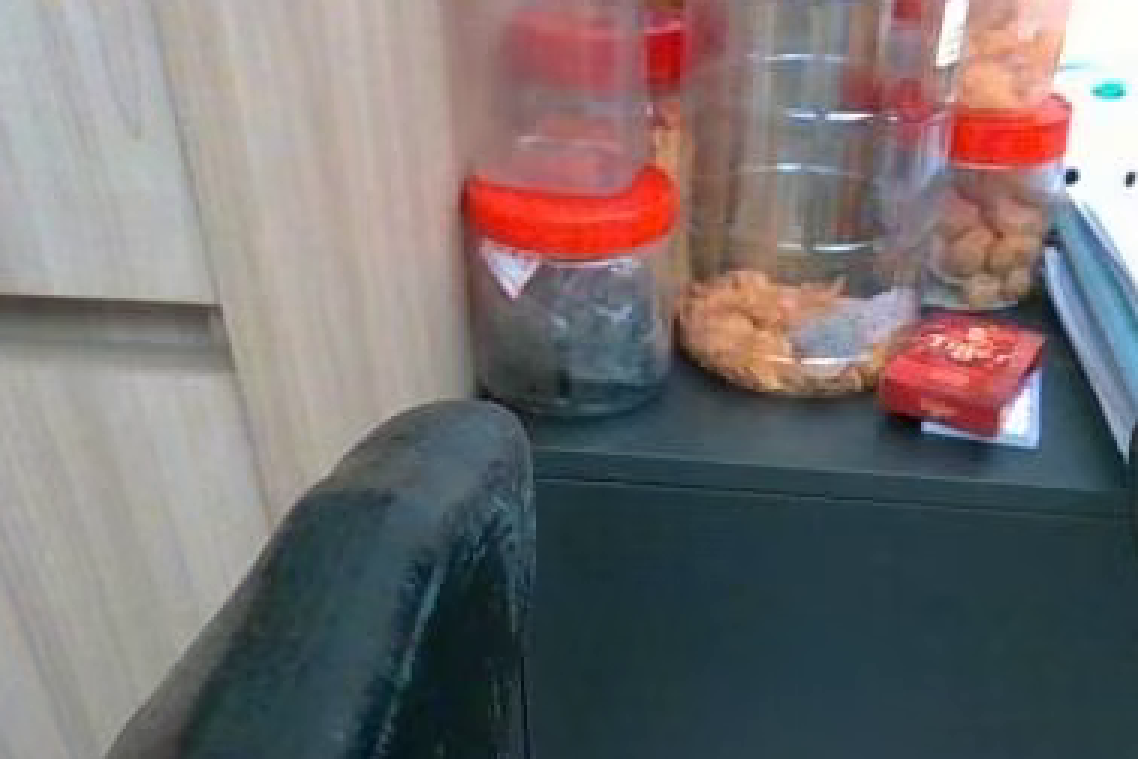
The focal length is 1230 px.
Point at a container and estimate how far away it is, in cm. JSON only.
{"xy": [570, 272], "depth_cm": 55.8}
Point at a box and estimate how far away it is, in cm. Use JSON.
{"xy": [958, 368], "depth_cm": 61.1}
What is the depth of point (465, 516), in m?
0.074
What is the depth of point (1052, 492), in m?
0.579
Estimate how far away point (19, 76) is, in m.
0.325
